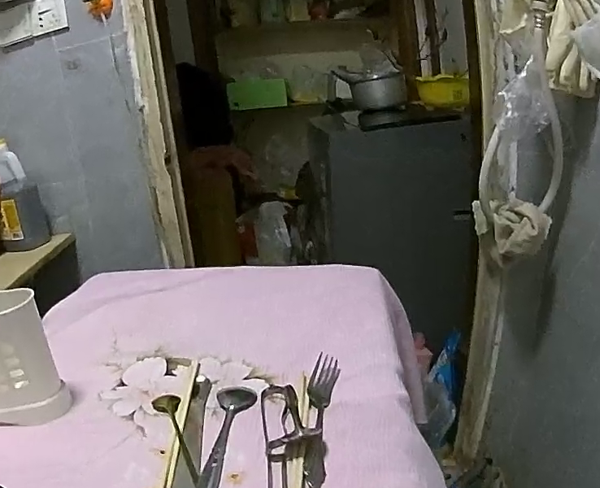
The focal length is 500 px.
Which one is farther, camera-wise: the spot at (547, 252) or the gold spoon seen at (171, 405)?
The spot at (547, 252)
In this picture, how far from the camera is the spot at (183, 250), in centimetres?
108.8 centimetres
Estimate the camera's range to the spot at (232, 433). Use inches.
16.1 inches
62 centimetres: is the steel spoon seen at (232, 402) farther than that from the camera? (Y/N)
N
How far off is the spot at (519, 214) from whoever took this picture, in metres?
0.898 metres
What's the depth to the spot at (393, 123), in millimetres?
1353 millimetres
